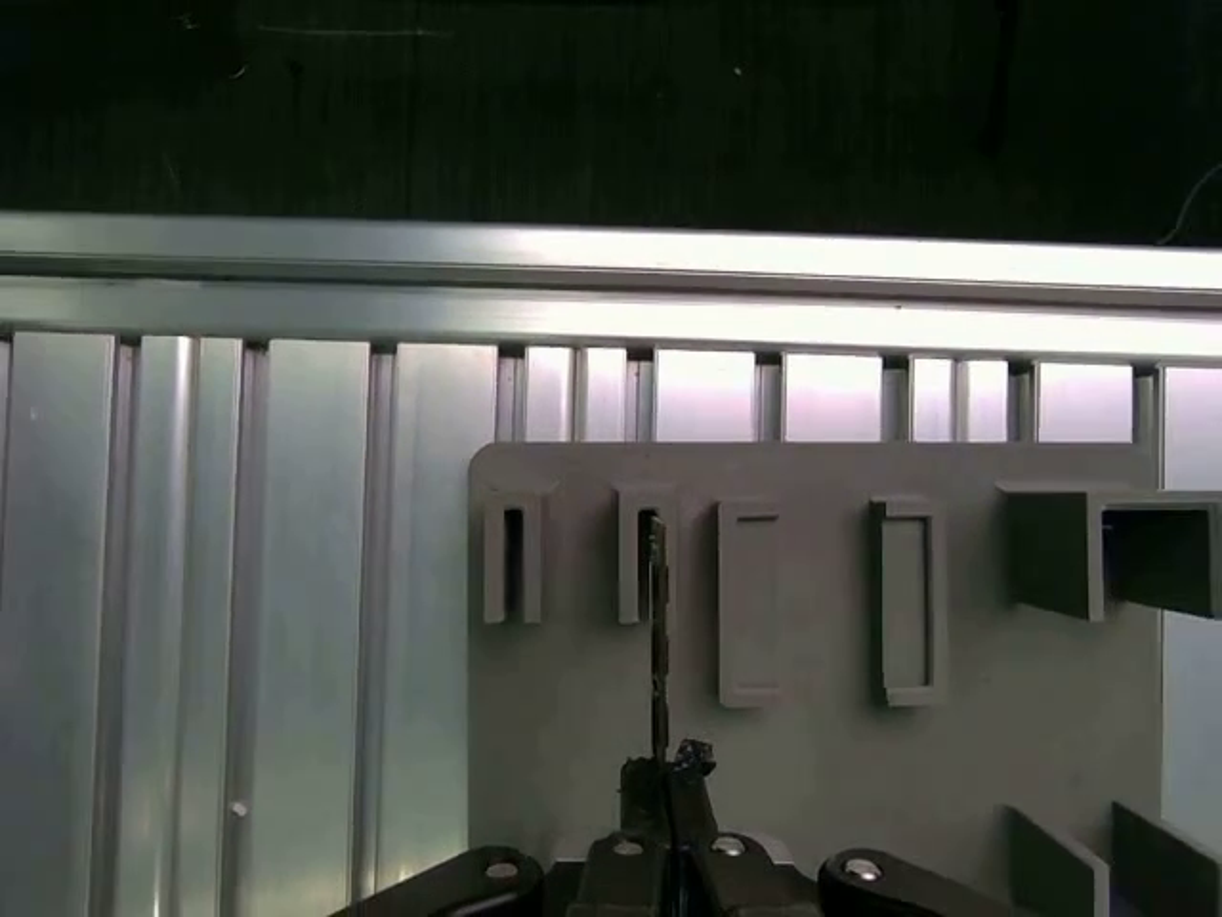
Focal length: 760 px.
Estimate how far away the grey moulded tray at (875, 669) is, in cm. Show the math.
True span ~ 20.8 cm
Edges: (470, 680), (1159, 680)
Span in the image = 1159 - 470 = 689 px
Depth = focal length * true span / span in the image = 760 * 20.8 / 689 = 22.9 cm
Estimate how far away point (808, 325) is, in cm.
23.4
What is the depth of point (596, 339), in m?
0.233
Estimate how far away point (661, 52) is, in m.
1.050
